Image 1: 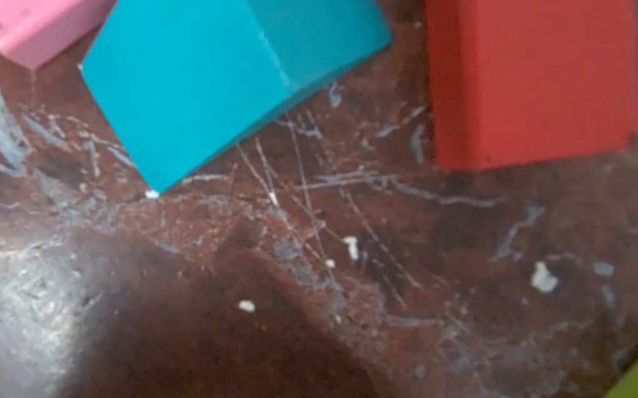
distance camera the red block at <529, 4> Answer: 8 cm
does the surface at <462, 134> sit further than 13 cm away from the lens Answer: No
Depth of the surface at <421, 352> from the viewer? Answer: 10 cm
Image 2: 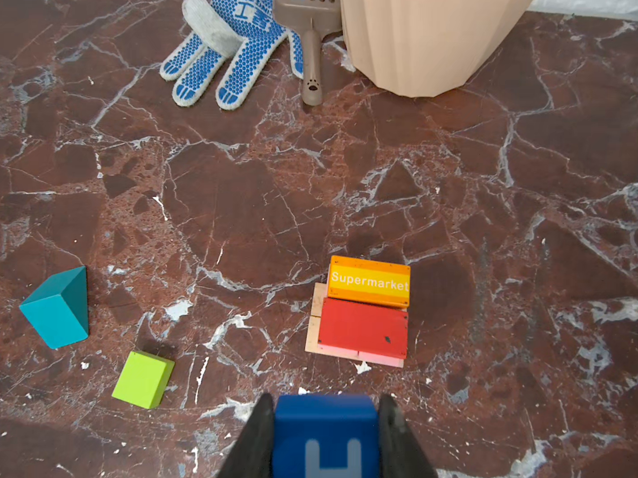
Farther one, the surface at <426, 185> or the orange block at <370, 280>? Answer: The surface at <426, 185>
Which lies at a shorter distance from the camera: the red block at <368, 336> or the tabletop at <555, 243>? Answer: The red block
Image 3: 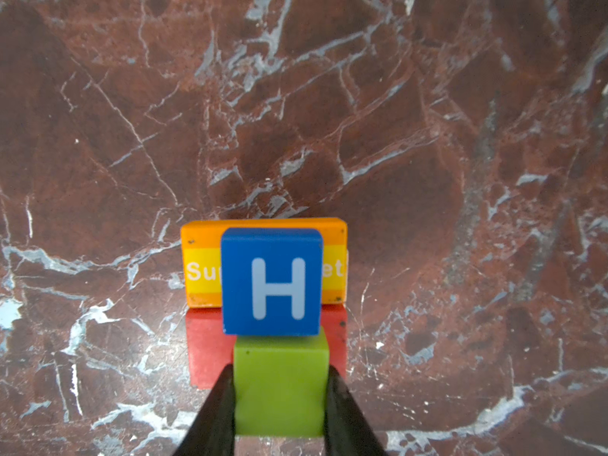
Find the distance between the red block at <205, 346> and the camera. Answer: 9 cm
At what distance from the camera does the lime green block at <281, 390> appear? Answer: 8 cm
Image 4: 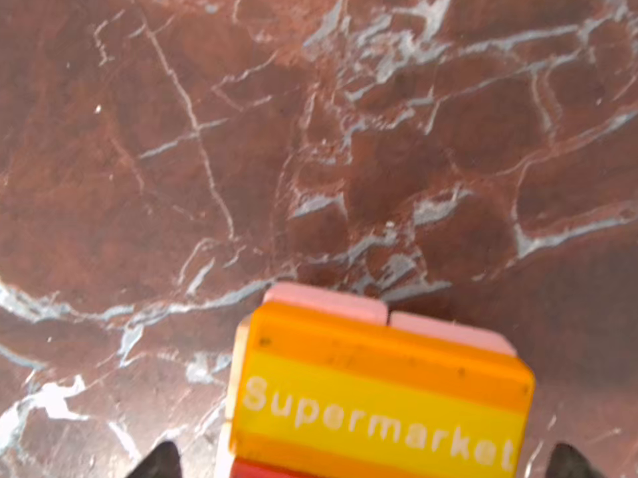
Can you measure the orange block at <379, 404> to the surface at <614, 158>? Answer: 10 cm
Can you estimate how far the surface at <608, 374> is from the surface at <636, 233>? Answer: 4 cm
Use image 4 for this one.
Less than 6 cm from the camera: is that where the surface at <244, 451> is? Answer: No
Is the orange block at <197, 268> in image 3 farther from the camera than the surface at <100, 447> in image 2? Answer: No
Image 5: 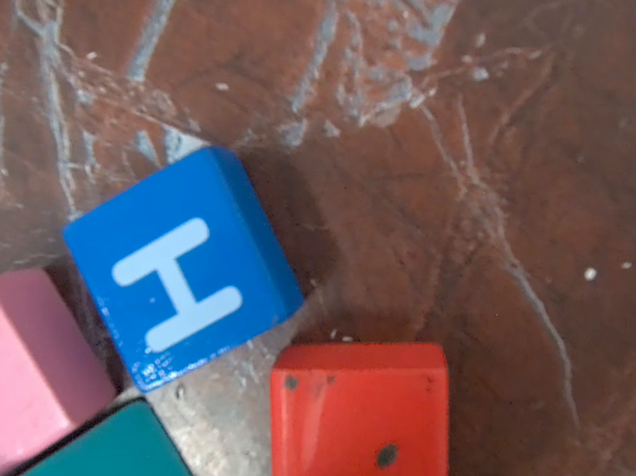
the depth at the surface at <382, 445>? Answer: 8 cm
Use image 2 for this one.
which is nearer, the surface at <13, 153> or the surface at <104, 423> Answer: The surface at <104, 423>
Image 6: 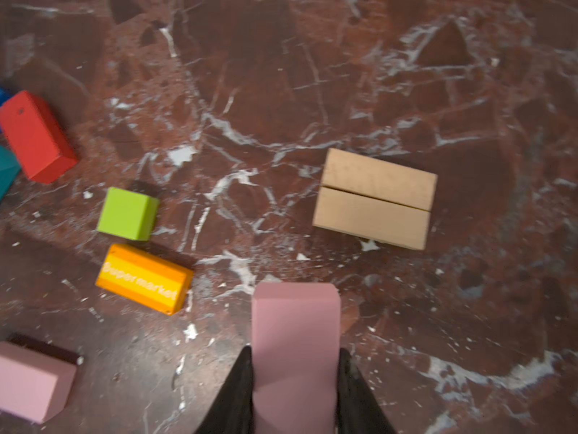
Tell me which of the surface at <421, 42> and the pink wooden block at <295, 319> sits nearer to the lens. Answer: The pink wooden block at <295, 319>
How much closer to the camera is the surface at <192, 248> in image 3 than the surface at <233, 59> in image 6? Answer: 11 cm
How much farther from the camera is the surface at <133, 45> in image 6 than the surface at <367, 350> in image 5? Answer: 12 cm
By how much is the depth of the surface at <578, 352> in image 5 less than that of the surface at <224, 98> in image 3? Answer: 3 cm
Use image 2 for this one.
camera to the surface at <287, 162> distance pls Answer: 30 cm
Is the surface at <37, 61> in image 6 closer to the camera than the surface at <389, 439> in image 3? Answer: No
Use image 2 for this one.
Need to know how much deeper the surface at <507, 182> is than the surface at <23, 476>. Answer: 7 cm
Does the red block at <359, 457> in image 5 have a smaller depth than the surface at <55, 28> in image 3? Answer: Yes
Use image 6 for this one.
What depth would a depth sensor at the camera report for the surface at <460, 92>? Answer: 19 cm
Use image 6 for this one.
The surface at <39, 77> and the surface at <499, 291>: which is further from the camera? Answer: The surface at <39, 77>
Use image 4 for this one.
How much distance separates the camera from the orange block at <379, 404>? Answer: 9 cm
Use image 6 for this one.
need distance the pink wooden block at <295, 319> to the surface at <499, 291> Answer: 17 cm
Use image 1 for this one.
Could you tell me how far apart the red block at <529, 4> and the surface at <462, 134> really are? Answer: 2 cm
